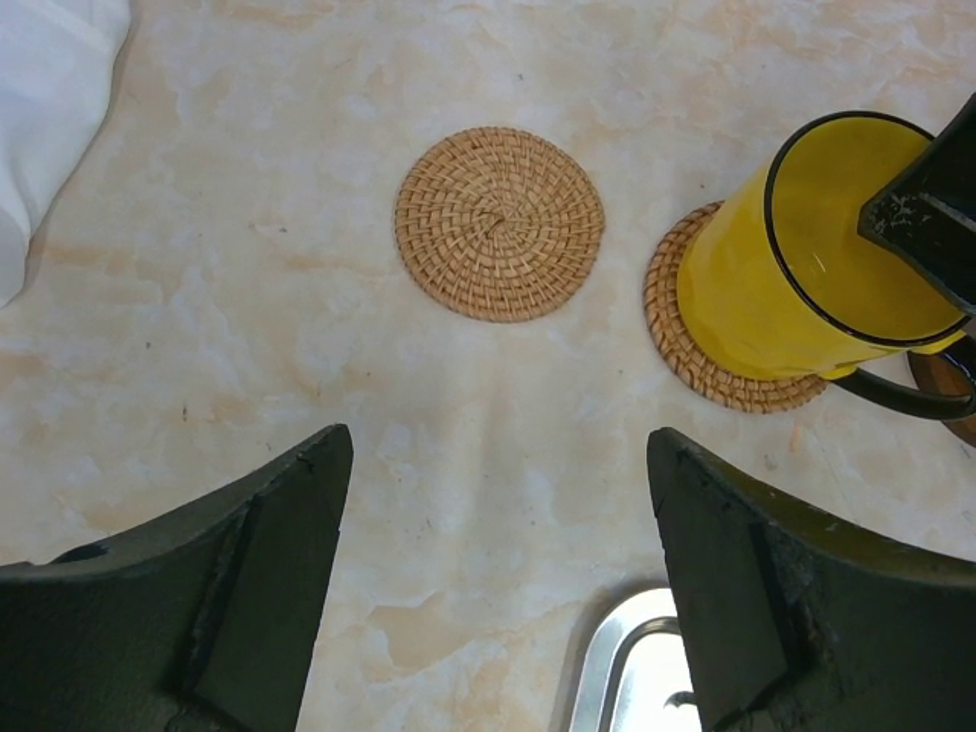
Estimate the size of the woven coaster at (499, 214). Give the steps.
True size ≈ 9.7 cm
Opposite edges: (405, 178), (589, 270)
Apparent size = √((589 - 405)² + (270 - 178)²) = 206 px
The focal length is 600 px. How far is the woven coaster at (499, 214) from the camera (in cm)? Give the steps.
Distance from the camera = focal length × true size / apparent size = 600 × 9.7 / 206 = 28.3 cm
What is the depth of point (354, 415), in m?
0.260
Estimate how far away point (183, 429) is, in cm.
25.0
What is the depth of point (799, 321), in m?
0.205
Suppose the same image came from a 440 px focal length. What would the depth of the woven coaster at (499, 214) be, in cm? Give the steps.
Distance from the camera = focal length × true size / apparent size = 440 × 9.7 / 206 = 20.7 cm
